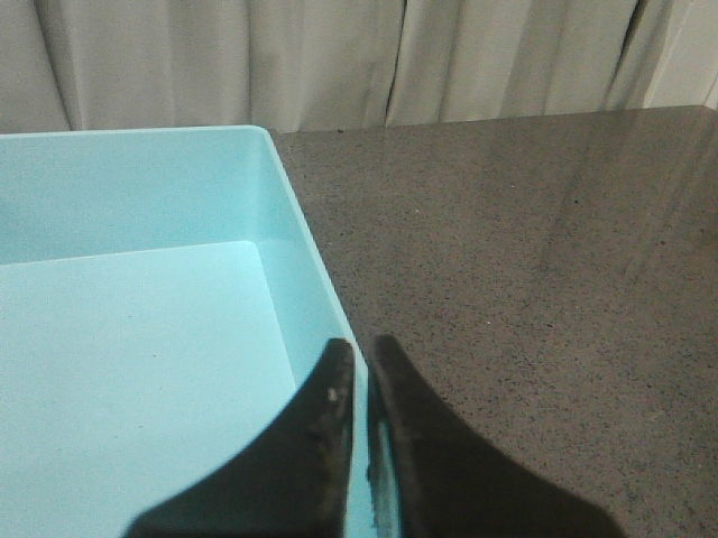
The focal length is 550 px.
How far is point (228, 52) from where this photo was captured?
1.881 feet

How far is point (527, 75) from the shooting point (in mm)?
724

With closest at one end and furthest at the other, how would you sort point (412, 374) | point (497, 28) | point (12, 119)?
point (412, 374) → point (12, 119) → point (497, 28)

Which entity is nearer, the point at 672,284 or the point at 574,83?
the point at 672,284

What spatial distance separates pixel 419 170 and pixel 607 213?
0.20m

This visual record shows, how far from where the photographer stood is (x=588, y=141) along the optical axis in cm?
71.2

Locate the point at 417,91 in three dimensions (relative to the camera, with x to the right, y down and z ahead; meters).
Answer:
(0.071, -0.188, 0.671)

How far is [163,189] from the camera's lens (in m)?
0.41

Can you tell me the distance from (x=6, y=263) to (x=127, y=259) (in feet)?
0.27

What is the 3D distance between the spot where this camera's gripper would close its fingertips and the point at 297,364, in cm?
22.8

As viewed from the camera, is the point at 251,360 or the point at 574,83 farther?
the point at 574,83

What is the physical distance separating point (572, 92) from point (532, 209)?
0.31 metres

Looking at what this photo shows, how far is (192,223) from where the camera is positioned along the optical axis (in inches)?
16.95

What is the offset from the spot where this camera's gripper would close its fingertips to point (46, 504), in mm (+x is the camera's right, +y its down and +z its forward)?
(-155, 95, 160)

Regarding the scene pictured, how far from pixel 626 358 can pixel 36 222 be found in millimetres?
432

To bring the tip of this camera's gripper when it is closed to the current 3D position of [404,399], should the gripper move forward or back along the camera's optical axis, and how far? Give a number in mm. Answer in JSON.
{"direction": "back", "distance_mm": 30}

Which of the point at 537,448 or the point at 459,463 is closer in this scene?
the point at 459,463

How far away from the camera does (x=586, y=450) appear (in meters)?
0.34

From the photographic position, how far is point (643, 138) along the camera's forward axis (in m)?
0.74

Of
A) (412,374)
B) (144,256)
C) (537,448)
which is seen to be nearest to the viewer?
(412,374)

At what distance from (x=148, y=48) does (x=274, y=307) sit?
312 millimetres

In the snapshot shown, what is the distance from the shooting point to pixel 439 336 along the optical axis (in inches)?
15.78

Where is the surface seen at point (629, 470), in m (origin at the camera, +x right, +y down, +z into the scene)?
(0.159, 0.132, 0.329)

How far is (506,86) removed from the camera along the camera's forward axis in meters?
0.72

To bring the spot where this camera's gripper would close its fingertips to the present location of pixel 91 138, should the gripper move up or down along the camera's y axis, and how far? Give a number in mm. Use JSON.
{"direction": "up", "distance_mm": 105}

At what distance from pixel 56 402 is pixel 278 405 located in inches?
4.99

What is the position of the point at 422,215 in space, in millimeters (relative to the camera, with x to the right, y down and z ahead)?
(61, -30, 533)
